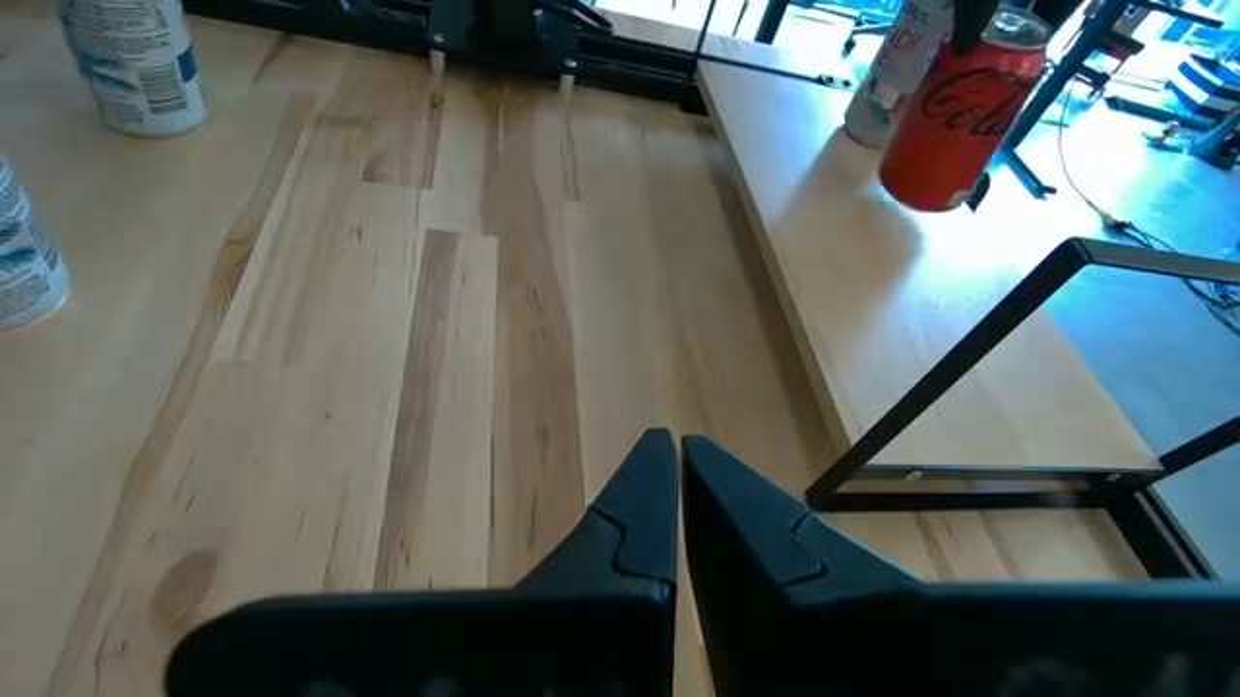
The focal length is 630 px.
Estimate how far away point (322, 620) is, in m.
0.03
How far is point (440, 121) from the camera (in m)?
0.47
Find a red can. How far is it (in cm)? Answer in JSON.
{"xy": [944, 117], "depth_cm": 39.6}
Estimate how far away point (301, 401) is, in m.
0.29
